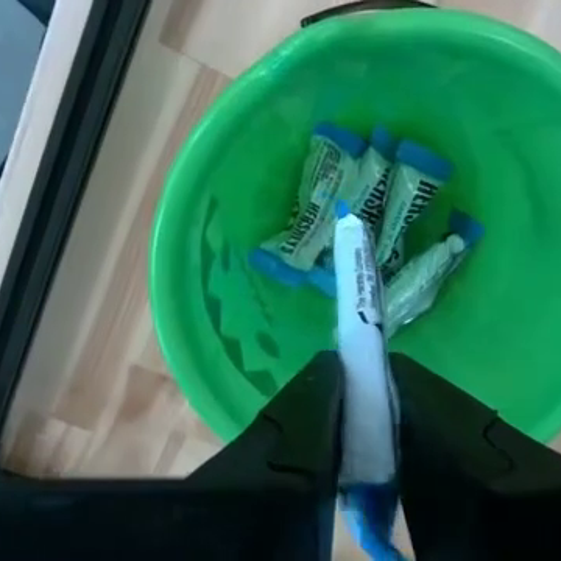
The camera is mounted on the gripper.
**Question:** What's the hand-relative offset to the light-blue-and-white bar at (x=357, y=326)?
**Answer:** 0.2 centimetres left, 1.2 centimetres up and 0.2 centimetres back.

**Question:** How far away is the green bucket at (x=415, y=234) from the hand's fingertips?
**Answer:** 18.1 centimetres.

